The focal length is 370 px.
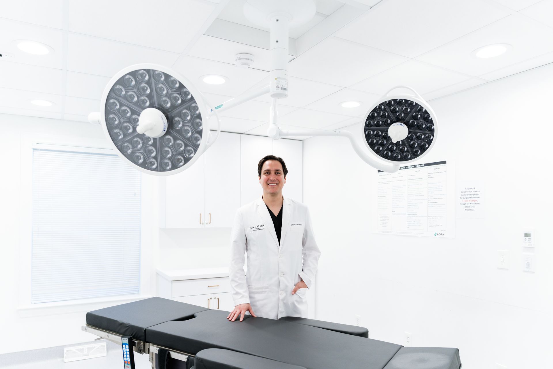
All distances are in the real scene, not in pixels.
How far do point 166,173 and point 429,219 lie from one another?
228cm

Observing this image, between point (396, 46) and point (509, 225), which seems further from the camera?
point (509, 225)

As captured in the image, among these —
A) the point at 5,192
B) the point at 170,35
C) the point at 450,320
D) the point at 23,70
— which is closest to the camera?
the point at 170,35

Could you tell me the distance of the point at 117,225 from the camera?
3.82m

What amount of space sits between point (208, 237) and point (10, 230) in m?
1.87

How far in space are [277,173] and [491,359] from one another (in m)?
1.90

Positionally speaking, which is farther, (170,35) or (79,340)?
(79,340)

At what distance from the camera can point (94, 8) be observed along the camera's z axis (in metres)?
1.64

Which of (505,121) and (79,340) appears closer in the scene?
(505,121)

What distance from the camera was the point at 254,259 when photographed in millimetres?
2213

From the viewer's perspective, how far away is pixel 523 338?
7.54 feet

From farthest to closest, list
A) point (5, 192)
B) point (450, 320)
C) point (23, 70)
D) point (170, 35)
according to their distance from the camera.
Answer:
point (5, 192) → point (450, 320) → point (23, 70) → point (170, 35)

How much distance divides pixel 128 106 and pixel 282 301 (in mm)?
1389

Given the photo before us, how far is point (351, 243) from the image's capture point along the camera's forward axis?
3742mm

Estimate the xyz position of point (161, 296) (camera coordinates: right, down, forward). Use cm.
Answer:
(-118, 114, 379)

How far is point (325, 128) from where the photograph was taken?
3.91 meters

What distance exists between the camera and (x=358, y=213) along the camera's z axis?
3.68m

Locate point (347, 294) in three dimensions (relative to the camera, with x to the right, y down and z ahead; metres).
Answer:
(0.73, 1.12, 3.77)

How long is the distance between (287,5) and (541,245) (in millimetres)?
2026

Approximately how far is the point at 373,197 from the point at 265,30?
203cm

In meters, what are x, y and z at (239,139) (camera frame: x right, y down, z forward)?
(-0.41, -0.50, 4.12)

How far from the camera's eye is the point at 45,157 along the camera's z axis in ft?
11.6

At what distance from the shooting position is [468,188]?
105 inches
